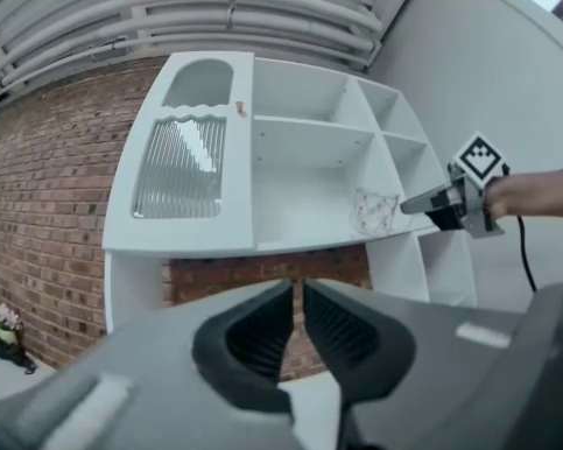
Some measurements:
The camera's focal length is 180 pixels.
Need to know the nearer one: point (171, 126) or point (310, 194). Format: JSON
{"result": "point (171, 126)"}
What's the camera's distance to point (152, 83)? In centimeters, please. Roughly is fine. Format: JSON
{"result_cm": 73}
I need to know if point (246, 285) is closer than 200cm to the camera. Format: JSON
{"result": true}
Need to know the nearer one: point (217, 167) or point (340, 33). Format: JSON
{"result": "point (217, 167)"}
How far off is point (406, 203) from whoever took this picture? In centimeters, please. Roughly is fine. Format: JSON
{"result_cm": 28}
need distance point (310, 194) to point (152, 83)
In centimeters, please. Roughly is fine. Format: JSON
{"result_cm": 118}
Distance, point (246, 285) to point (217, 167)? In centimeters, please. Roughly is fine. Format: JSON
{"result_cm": 43}
